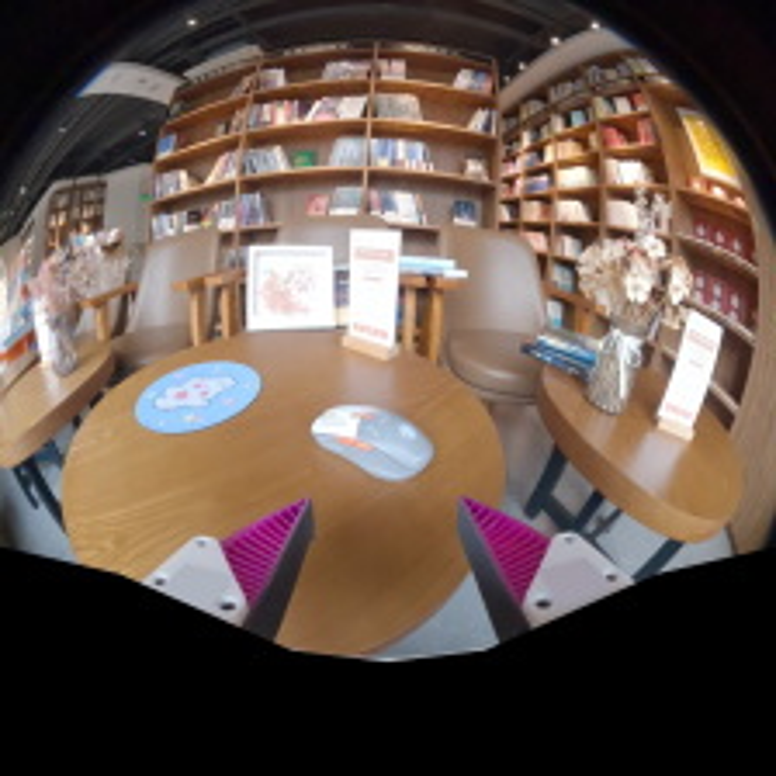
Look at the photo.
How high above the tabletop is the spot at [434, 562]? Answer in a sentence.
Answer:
The spot at [434, 562] is 0.000 m above the tabletop.
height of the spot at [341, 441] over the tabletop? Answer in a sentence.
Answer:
Relative to the tabletop, the height of the spot at [341, 441] is 0.019 m.
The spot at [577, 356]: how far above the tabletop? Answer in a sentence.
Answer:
Measured up from the tabletop, the spot at [577, 356] is at 0.031 m.
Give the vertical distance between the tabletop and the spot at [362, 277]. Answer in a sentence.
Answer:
The spot at [362, 277] is 0.130 m above the tabletop.
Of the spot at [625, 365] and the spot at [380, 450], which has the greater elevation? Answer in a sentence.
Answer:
Of the spot at [625, 365] and the spot at [380, 450], the spot at [625, 365] is higher.
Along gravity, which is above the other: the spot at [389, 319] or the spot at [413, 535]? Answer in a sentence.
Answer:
Of the spot at [389, 319] and the spot at [413, 535], the spot at [389, 319] is higher.
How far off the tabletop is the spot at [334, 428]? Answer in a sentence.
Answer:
The spot at [334, 428] is 0.026 m above the tabletop.
